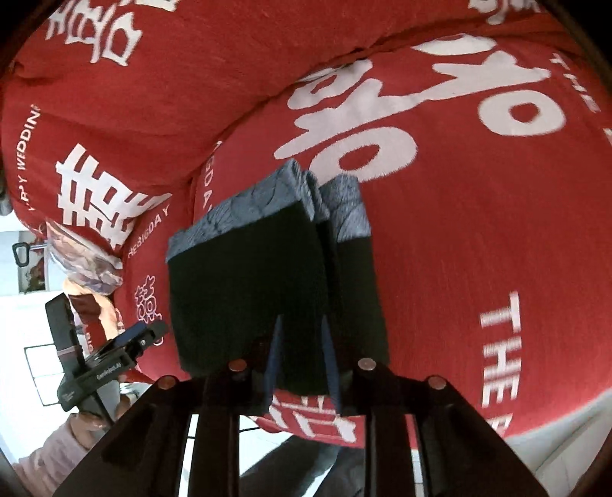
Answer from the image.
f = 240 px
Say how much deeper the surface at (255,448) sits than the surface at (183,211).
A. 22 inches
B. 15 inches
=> A.
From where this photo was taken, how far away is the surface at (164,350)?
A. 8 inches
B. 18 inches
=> B.
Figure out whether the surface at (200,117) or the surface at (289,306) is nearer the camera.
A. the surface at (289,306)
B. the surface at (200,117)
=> A.
